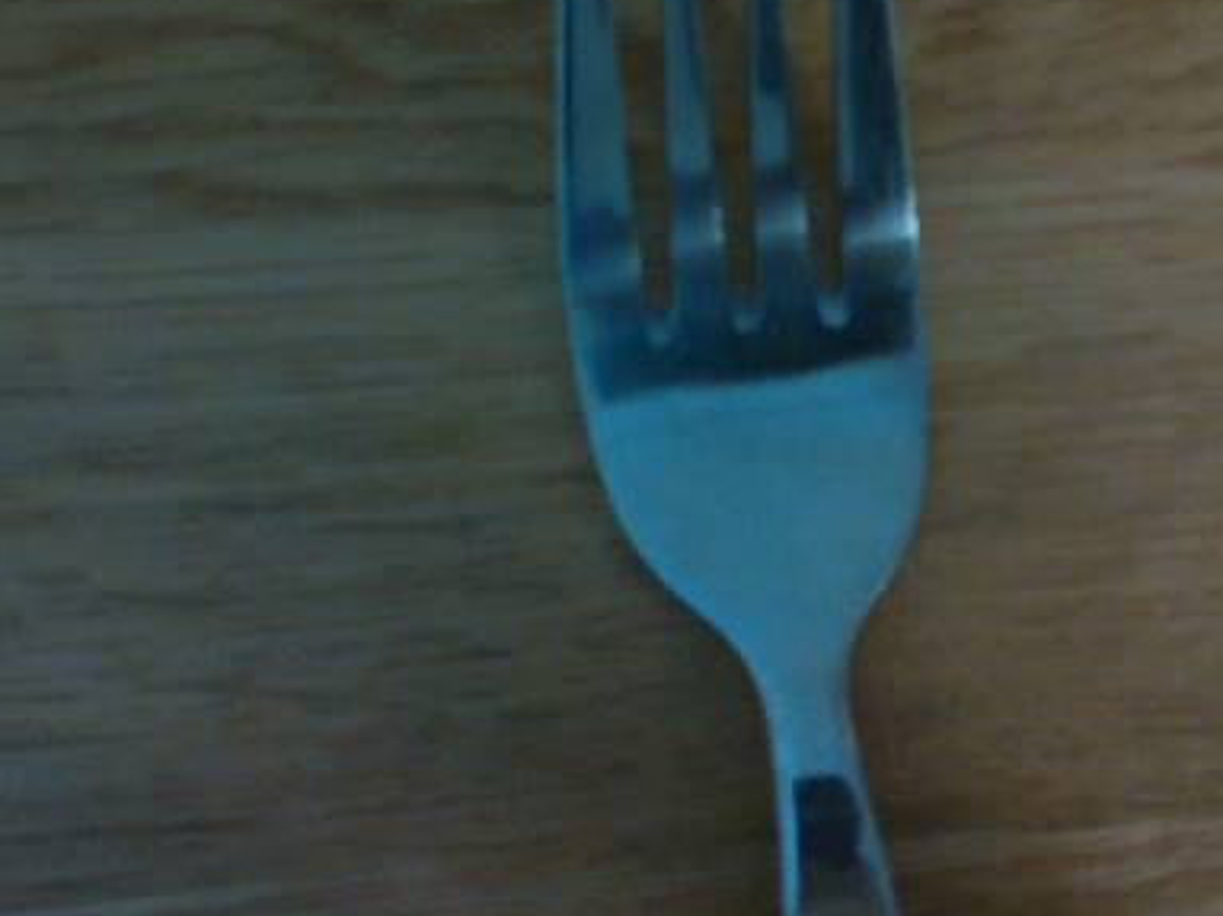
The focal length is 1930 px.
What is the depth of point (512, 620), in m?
0.146
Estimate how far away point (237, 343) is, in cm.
14.8
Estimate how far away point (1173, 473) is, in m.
0.149
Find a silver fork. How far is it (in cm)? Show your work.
Location: (758, 422)
Opposite edges: (591, 429), (925, 407)
Size in pixels = sqrt((925 - 591)^2 + (429 - 407)^2) = 335 px
Real size ≈ 2.5 cm
Depth = focal length * real size / size in pixels = 1930 * 2.5 / 335 = 14.4 cm
